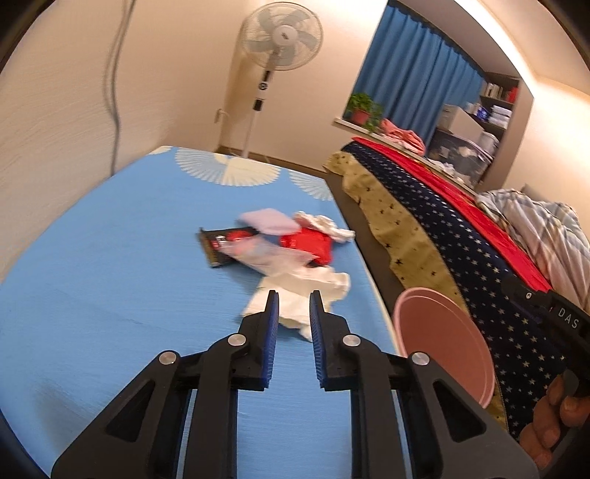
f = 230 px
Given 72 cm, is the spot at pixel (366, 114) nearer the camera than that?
no
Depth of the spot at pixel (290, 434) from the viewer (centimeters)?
12.7 cm
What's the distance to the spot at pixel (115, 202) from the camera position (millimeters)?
264 mm
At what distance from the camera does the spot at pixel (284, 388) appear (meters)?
0.161 m
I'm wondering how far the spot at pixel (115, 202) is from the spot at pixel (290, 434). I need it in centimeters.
36.9 cm
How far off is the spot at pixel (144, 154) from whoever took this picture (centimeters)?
42.8 cm
